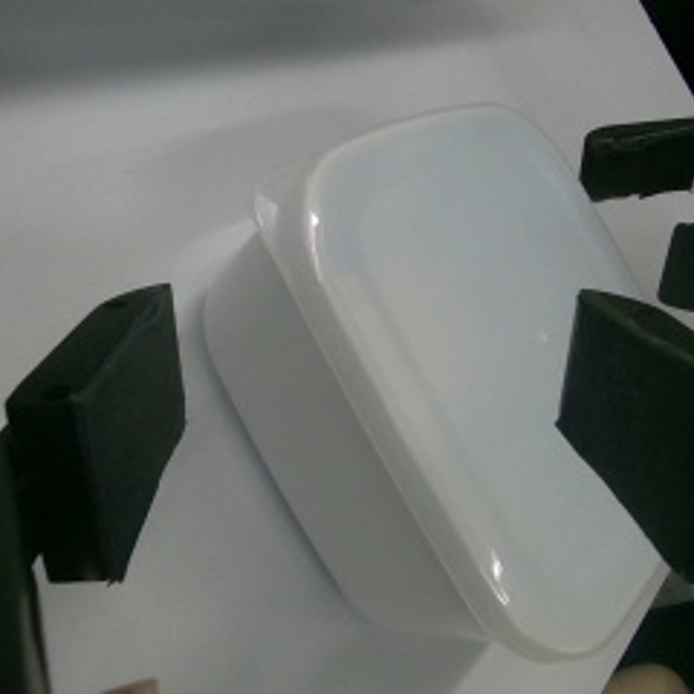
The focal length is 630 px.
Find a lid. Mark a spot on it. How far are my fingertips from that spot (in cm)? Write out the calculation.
Where the fingertips would meet: at (360, 320), depth ≈ 10.8 cm
Lid: at (440, 244), depth ≈ 14.4 cm
Forward = object depth - fingertip depth = 14.4 - 10.8 = 3.6 cm
Right of the fingertips ≈ 2.0 cm
Down from the fingertips ≈ -1.9 cm
Total distance = √(forward² + right² + down²) = √(3.6² + 2.0² + (-1.9)²) = 4.5 cm
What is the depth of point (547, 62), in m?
0.350
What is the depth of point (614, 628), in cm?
13.5
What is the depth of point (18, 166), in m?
0.161
